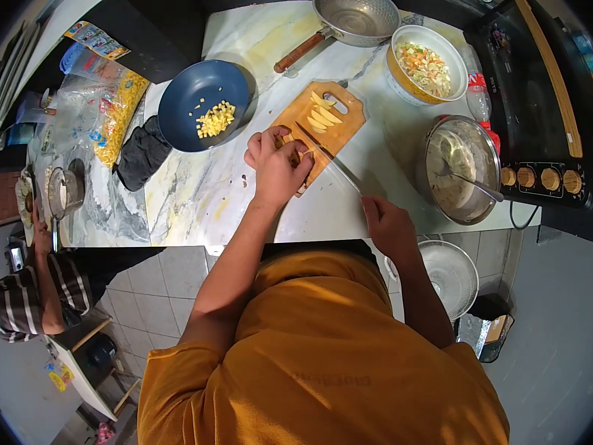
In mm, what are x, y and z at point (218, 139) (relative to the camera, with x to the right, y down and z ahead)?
(-156, -167, 416)

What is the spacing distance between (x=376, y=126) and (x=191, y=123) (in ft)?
1.25

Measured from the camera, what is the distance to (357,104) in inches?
15.59

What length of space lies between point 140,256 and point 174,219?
3.092ft

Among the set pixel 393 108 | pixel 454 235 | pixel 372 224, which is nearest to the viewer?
pixel 372 224

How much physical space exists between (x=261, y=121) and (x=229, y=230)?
231mm

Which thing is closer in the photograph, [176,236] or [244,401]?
[244,401]

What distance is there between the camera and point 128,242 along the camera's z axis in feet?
1.55

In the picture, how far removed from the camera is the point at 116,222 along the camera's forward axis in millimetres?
467

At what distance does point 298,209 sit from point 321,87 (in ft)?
0.82

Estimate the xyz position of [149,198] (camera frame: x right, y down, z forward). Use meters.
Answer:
(-0.344, -0.059, 0.454)

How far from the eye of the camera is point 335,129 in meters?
0.40

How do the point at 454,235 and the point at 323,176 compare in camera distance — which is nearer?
the point at 323,176

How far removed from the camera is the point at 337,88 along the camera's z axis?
391 mm

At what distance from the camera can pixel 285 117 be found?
40.1 centimetres

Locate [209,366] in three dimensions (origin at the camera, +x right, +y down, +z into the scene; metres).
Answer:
(-0.106, 0.173, 0.222)

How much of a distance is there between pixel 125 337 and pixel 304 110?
2.58m

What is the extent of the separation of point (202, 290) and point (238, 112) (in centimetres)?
32.9

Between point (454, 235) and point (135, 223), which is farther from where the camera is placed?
point (454, 235)

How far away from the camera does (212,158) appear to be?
0.44 metres

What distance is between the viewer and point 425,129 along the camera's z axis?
1.348 feet

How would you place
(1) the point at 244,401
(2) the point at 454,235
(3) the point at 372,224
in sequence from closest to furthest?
(1) the point at 244,401 < (3) the point at 372,224 < (2) the point at 454,235

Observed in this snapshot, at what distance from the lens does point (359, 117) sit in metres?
0.40
